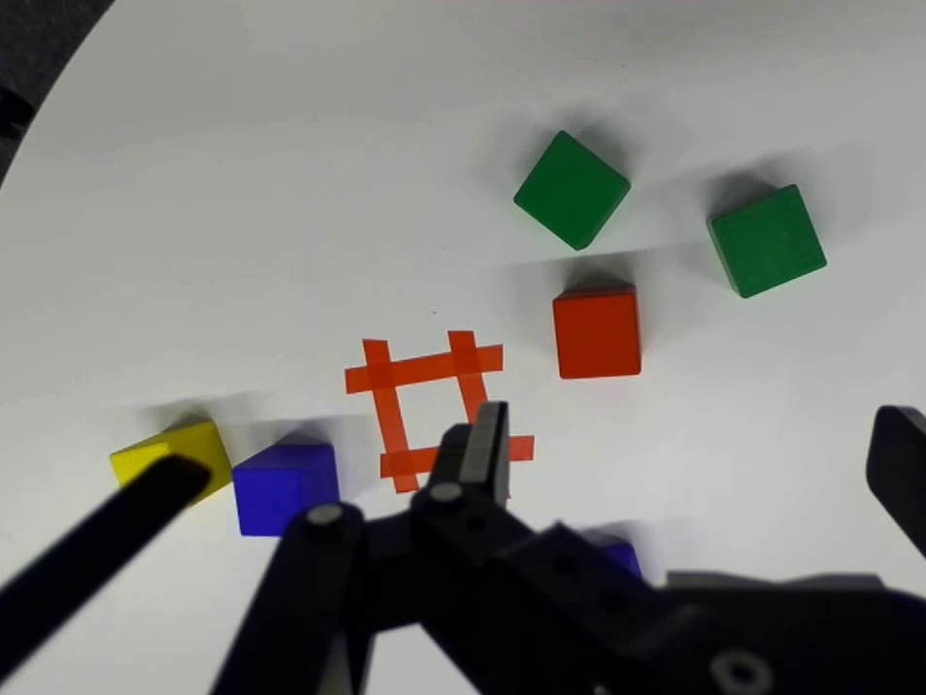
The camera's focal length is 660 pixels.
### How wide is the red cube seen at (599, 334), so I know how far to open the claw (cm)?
roughly 5.0 cm

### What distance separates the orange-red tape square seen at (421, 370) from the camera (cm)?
roughly 47.0 cm

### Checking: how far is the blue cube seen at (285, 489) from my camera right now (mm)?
roughly 447 mm

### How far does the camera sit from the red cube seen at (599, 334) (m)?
roughly 0.394 m

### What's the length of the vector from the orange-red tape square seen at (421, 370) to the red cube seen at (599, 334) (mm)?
roughly 145 mm

